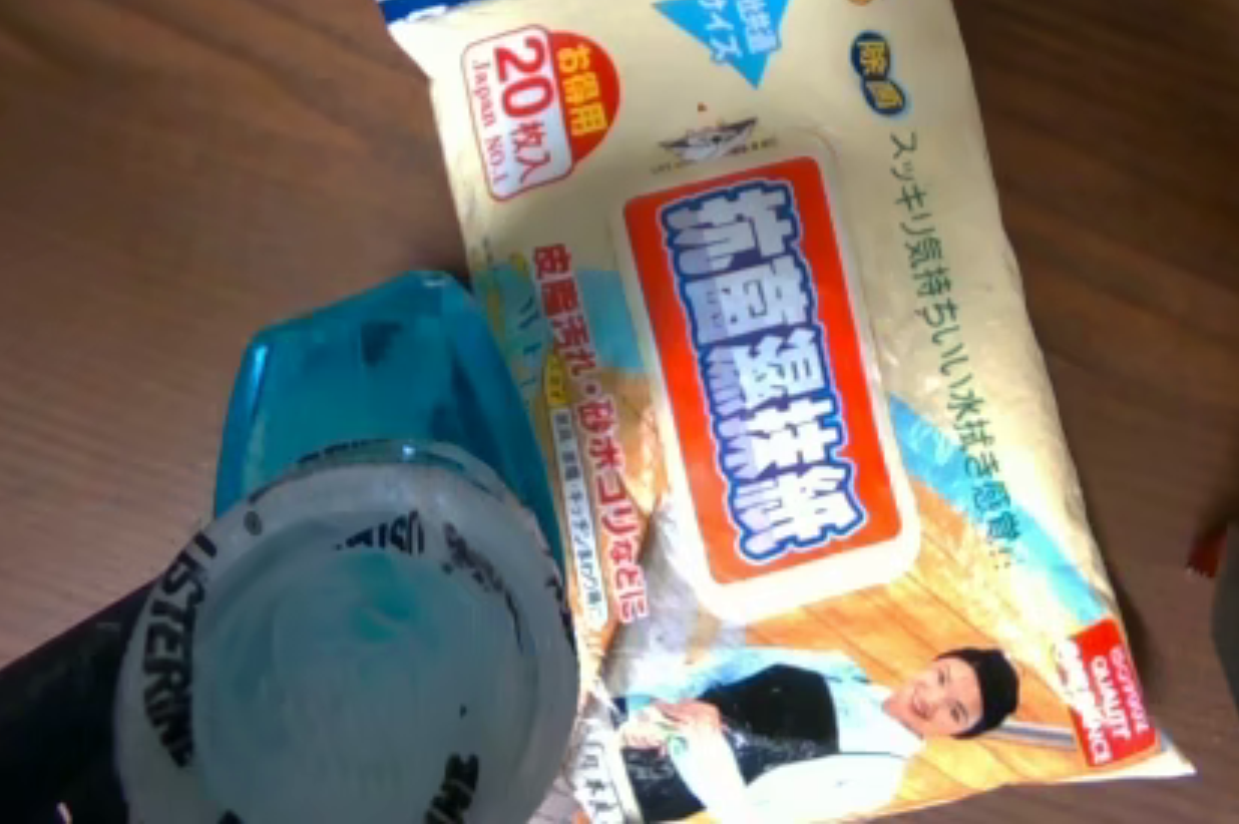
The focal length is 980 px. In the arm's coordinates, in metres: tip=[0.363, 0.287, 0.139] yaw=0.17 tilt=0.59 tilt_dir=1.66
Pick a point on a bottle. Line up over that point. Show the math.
Bottle: pixel (374, 599)
Going straight down, the gripper lands at: (662, 527)
Gap right in the image ≈ -0.024 m
Gap up in the image ≈ 0.007 m (measured in the arm's xy plane; from this camera angle, the point appears below the landing spot)
Image right, in the arm's axes = (cos(yaw), sin(yaw)) = (cos(0.17), sin(0.17)) = (0.986, 0.169)
Image up, in the arm's axes = (-sin(yaw), cos(yaw)) = (-0.169, 0.986)
Move = gap right × image right + gap up × image up = -0.024 × (0.986, 0.169) + 0.007 × (-0.169, 0.986) = (-0.025, 0.003) m
Goal = tip + move = (0.363, 0.287) + (-0.025, 0.003) = (0.338, 0.290) m
Distance to move = √((-0.025)² + 0.003²) = 0.025 m
Lined up before moving (within 0.02 m)? 0.025 ≥ 0.02, so no
